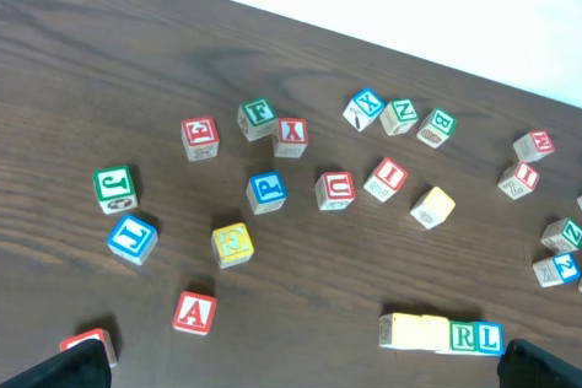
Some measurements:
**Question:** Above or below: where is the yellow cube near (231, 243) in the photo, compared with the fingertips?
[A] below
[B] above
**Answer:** [B] above

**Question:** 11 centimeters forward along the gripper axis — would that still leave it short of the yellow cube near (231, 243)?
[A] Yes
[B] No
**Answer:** [A] Yes

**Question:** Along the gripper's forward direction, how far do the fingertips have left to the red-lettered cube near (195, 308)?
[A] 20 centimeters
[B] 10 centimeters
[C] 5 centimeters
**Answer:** [A] 20 centimeters

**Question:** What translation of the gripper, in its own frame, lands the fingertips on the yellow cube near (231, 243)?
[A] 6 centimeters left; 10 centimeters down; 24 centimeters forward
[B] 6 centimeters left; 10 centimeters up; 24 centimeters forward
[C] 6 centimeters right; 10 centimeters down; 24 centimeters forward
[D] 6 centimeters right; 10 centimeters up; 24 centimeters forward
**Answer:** [A] 6 centimeters left; 10 centimeters down; 24 centimeters forward

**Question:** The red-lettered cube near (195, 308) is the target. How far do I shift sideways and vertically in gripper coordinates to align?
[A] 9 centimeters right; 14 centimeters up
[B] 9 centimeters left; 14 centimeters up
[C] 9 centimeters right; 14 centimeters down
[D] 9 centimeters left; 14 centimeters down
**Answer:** [D] 9 centimeters left; 14 centimeters down

